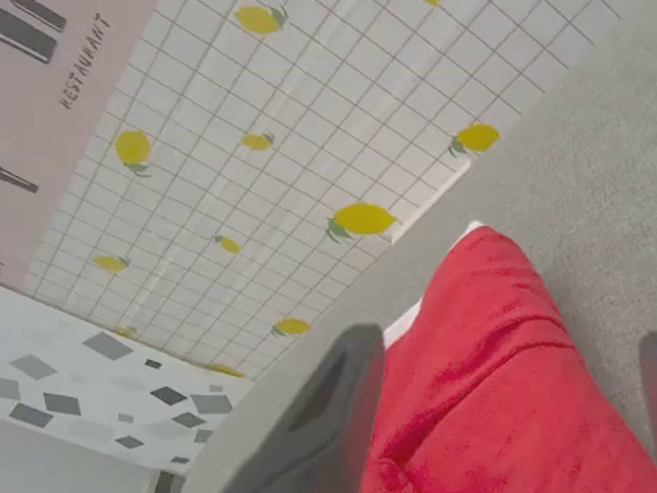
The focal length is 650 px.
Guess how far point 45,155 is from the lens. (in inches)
About 45.0in.
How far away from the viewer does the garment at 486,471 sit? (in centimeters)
Estimated at 20.5cm.
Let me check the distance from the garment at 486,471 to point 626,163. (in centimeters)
Straight line: 15.3cm.
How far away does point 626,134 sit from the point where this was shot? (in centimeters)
28.5cm, roughly.
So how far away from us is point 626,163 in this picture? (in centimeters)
27.2cm from the camera.
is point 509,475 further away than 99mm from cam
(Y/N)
Y
